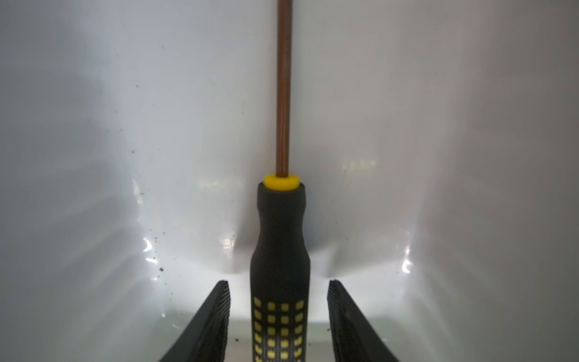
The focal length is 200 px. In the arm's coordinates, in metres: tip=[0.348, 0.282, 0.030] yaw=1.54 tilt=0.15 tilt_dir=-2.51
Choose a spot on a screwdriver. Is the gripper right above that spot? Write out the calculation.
Screwdriver: pixel (280, 259)
Spot straight below the gripper: (281, 292)
Gap right in the picture ≈ 0.000 m
Gap up in the picture ≈ 0.022 m
Picture right, in the arm's axes = (cos(yaw), sin(yaw)) = (cos(1.54), sin(1.54)) = (0.031, 1.000)
Picture up, in the arm's axes = (-sin(yaw), cos(yaw)) = (-1.000, 0.031)
Move = gap right * picture right + gap up * picture up = 0.000 * (0.031, 1.000) + 0.022 * (-1.000, 0.031) = (-0.022, 0.001) m
New position = tip + move = (0.348, 0.282) + (-0.022, 0.001) = (0.326, 0.283) m
Length of the move = sqrt((-0.022)^2 + 0.001^2) = 0.022 m
Lined up (within 0.02 m)? 0.022 >= 0.02, so no
